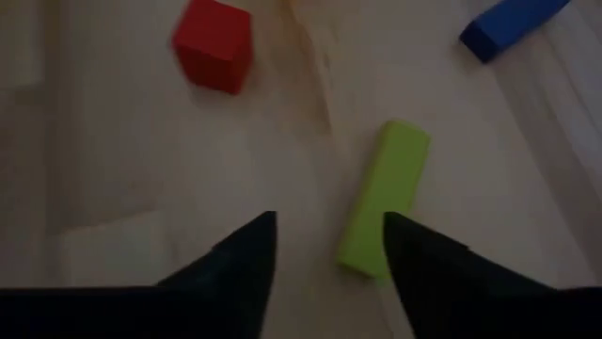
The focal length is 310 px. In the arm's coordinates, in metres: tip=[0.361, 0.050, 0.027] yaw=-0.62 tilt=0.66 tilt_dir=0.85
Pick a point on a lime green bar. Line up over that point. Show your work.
Lime green bar: at (386, 197)
Where the gripper would land: (320, 233)
Gap right in the picture ~ 0.031 m
Gap up in the picture ~ 0.016 m
Picture right, in the arm's axes = (cos(yaw), sin(yaw)) = (cos(-0.62), sin(-0.62)) = (0.814, -0.581)
Picture up, in the arm's axes = (-sin(yaw), cos(yaw)) = (0.581, 0.814)
Move = gap right * picture right + gap up * picture up = 0.031 * (0.814, -0.581) + 0.016 * (0.581, 0.814) = (0.035, -0.005) m
Goal = tip + move = (0.361, 0.050) + (0.035, -0.005) = (0.396, 0.045) m
Length of the move = sqrt(0.035**2 + (-0.005)**2) = 0.035 m
Lined up before moving (within 0.02 m)? 0.035 >= 0.02, so no
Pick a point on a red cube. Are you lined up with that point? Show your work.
Red cube: at (215, 46)
Where the gripper would land: (320, 233)
Gap right in the picture ~ -0.049 m
Gap up in the picture ~ 0.077 m
Picture right, in the arm's axes = (cos(yaw), sin(yaw)) = (cos(-0.62), sin(-0.62)) = (0.814, -0.581)
Picture up, in the arm's axes = (-sin(yaw), cos(yaw)) = (0.581, 0.814)
Move = gap right * picture right + gap up * picture up = -0.049 * (0.814, -0.581) + 0.077 * (0.581, 0.814) = (0.005, 0.091) m
Goal = tip + move = (0.361, 0.050) + (0.005, 0.091) = (0.366, 0.141) m
Length of the move = sqrt(0.005**2 + 0.091**2) = 0.091 m
Lined up (within 0.02 m)? 0.091 >= 0.02, so no
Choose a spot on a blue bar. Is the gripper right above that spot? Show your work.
Blue bar: at (513, 23)
Where the gripper would land: (320, 233)
Gap right in the picture ~ 0.114 m
Gap up in the picture ~ 0.119 m
Picture right, in the arm's axes = (cos(yaw), sin(yaw)) = (cos(-0.62), sin(-0.62)) = (0.814, -0.581)
Picture up, in the arm's axes = (-sin(yaw), cos(yaw)) = (0.581, 0.814)
Move = gap right * picture right + gap up * picture up = 0.114 * (0.814, -0.581) + 0.119 * (0.581, 0.814) = (0.162, 0.031) m
Goal = tip + move = (0.361, 0.050) + (0.162, 0.031) = (0.523, 0.081) m
Length of the move = sqrt(0.162**2 + 0.031**2) = 0.165 m
Lined up (within 0.02 m)? 0.165 >= 0.02, so no
